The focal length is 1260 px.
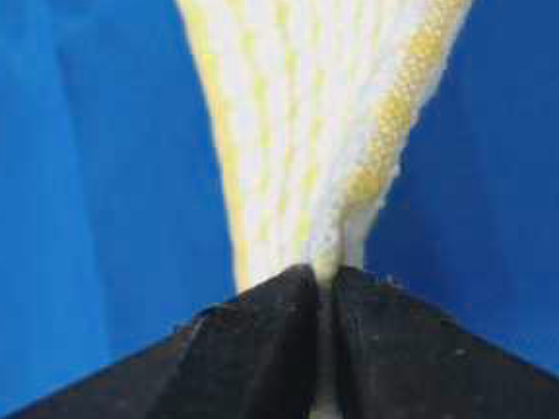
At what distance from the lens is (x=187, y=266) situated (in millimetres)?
320

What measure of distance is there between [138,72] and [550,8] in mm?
110

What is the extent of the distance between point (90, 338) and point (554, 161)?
0.408 feet

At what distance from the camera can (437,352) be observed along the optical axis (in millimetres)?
112

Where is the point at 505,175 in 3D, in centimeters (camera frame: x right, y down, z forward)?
(5.6, -0.8, 31.2)

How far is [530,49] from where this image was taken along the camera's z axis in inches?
12.67

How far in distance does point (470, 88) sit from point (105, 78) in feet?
0.324

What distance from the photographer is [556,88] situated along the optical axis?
1.038ft

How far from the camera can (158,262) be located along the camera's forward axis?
323 millimetres

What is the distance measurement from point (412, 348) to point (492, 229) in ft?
0.652

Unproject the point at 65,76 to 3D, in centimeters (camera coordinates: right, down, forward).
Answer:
(-5.8, -3.6, 34.9)

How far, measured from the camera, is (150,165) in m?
0.333

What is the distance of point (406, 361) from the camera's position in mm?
109

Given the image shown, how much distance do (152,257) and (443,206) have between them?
0.247 feet

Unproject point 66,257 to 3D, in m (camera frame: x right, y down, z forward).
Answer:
(-0.055, 0.012, 0.330)

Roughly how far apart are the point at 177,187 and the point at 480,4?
92 mm

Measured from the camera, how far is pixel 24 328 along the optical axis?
32.6cm

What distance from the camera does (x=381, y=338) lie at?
0.386 feet
